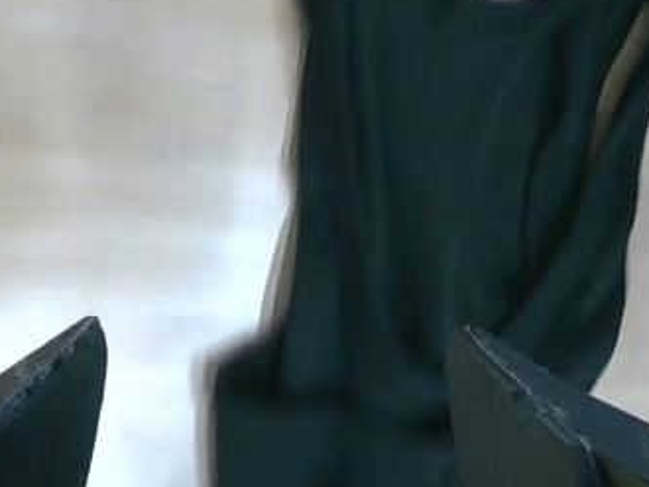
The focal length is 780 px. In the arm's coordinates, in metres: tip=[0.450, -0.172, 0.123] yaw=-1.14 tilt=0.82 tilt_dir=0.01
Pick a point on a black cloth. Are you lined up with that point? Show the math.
Black cloth: pixel (457, 207)
Spot straight below the gripper: (146, 254)
Gap right in the picture ≈ 0.114 m
Gap up in the picture ≈ 0.011 m
Picture right, in the arm's axes = (cos(yaw), sin(yaw)) = (cos(-1.14), sin(-1.14)) = (0.418, -0.909)
Picture up, in the arm's axes = (-sin(yaw), cos(yaw)) = (0.909, 0.418)
Move = gap right * picture right + gap up * picture up = 0.114 * (0.418, -0.909) + 0.011 * (0.909, 0.418) = (0.058, -0.099) m
Goal = tip + move = (0.450, -0.172) + (0.058, -0.099) = (0.508, -0.271) m
Length of the move = sqrt(0.058^2 + (-0.099)^2) = 0.115 m
Lined up (within 0.02 m)? 0.115 >= 0.02, so no
